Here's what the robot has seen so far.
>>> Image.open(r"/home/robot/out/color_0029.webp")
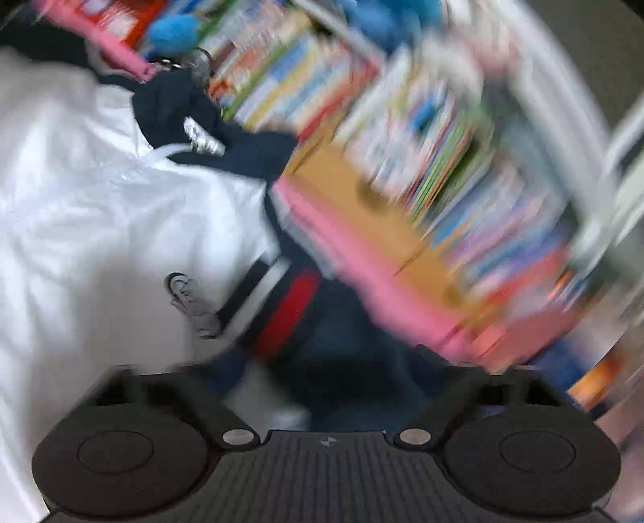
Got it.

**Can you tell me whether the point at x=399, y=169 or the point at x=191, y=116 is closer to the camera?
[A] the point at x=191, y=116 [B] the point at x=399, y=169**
[A] the point at x=191, y=116

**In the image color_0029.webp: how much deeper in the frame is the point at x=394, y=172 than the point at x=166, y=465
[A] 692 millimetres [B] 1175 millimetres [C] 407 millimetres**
[C] 407 millimetres

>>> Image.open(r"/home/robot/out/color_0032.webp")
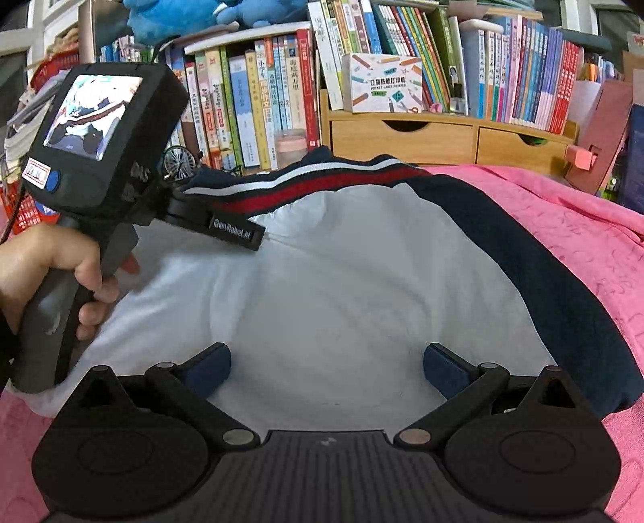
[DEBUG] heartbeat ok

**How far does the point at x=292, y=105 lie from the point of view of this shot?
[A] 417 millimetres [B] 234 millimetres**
[A] 417 millimetres

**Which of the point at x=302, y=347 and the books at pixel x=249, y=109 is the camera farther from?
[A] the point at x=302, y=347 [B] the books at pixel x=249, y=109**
[B] the books at pixel x=249, y=109

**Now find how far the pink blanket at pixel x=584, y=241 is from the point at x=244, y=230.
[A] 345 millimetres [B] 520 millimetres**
[A] 345 millimetres

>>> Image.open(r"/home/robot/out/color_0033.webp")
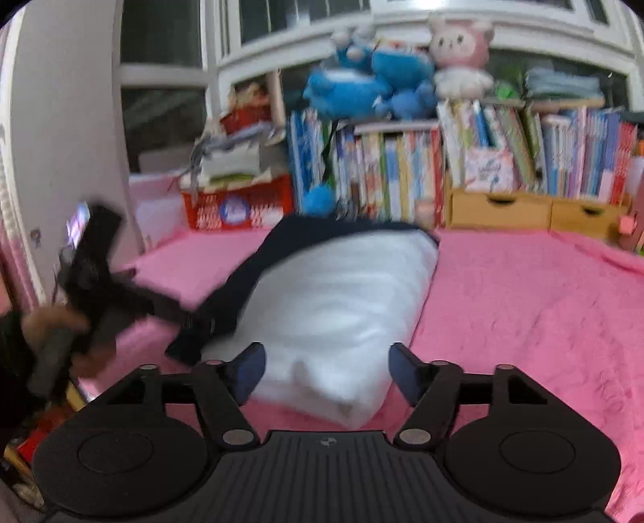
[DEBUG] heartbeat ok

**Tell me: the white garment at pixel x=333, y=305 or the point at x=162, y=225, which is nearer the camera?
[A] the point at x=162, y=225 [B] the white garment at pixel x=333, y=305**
[B] the white garment at pixel x=333, y=305

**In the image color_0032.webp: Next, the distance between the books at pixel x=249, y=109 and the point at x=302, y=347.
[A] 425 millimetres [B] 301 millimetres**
[A] 425 millimetres

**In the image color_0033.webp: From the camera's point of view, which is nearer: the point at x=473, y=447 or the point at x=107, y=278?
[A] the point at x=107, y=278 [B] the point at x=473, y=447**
[B] the point at x=473, y=447

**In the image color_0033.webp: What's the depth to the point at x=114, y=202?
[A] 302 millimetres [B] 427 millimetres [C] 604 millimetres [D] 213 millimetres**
[C] 604 millimetres

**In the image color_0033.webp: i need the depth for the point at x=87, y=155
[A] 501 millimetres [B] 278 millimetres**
[A] 501 millimetres

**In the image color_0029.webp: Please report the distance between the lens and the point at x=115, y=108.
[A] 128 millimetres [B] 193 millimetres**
[B] 193 millimetres

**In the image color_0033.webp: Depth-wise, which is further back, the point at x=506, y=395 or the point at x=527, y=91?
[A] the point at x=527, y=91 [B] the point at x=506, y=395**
[A] the point at x=527, y=91

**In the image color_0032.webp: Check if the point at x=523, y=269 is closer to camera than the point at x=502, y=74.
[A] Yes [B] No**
[A] Yes

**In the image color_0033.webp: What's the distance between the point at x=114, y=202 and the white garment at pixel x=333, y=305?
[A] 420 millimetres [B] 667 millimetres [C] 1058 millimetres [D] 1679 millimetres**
[B] 667 millimetres

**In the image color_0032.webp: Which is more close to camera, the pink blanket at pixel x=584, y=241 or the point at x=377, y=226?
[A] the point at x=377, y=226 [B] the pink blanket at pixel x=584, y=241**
[A] the point at x=377, y=226

